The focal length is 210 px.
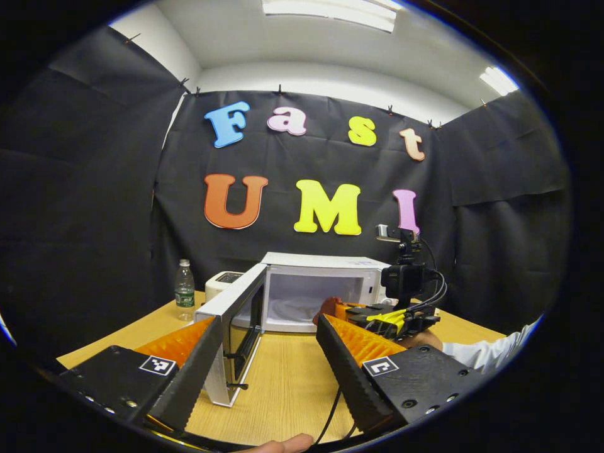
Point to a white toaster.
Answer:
(221, 283)

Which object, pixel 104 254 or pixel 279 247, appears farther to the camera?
pixel 279 247

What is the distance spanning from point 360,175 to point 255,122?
27.07 inches

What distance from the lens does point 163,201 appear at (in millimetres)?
798

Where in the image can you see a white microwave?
[316, 277]

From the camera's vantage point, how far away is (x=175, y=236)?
31.89 inches

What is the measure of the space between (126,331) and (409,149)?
5.370 feet

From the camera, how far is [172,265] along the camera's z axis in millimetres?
802

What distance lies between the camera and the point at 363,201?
1.03m

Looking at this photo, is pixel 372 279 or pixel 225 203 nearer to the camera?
pixel 372 279

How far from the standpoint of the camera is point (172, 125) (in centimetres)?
83.1

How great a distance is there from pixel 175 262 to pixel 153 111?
915 millimetres

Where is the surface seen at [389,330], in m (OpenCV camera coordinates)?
(0.127, 0.160, 0.226)

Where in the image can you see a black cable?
(331, 413)

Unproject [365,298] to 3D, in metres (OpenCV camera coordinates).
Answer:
(0.181, 0.224, 0.509)

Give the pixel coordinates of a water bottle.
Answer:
(184, 290)

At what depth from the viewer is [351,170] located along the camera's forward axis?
105.3cm

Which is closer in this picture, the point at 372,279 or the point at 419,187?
the point at 372,279

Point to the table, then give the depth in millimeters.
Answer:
(290, 377), 295 millimeters

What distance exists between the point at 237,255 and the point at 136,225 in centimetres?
51.0

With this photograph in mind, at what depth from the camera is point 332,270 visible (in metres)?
0.50

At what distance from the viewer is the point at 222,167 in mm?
920
